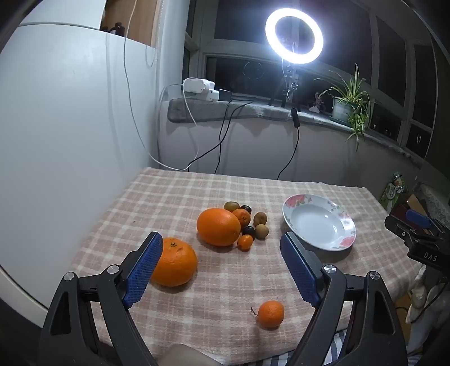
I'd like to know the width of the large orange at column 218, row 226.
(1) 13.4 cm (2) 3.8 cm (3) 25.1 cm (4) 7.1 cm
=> (4) 7.1 cm
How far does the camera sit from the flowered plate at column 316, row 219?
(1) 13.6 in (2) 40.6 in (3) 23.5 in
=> (1) 13.6 in
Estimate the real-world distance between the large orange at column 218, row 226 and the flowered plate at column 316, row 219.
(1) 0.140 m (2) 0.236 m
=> (2) 0.236 m
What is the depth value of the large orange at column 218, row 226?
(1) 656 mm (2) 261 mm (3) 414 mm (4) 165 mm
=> (2) 261 mm
